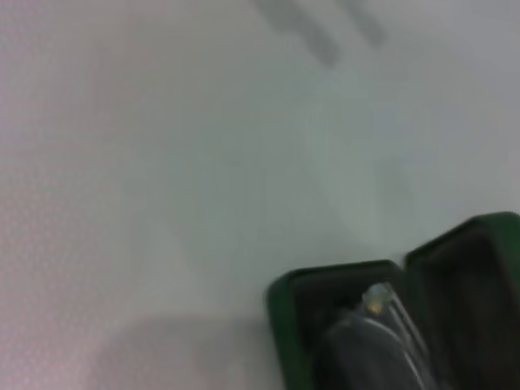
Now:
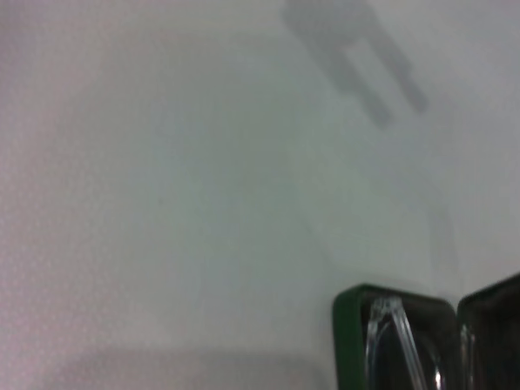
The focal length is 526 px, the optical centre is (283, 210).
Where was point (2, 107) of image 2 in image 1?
out of view
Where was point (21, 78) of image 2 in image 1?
out of view
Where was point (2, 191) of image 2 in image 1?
out of view
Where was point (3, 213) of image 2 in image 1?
out of view
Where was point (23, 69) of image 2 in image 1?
out of view
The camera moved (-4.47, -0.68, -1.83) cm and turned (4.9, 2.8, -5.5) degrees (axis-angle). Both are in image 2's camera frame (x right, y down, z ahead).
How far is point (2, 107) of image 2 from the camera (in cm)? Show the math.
Same point in image 1: out of view, so can't triangulate
Estimated depth ≈ 19.1 cm
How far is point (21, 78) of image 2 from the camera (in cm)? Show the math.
Same point in image 1: out of view, so can't triangulate
Estimated depth ≈ 19.7 cm
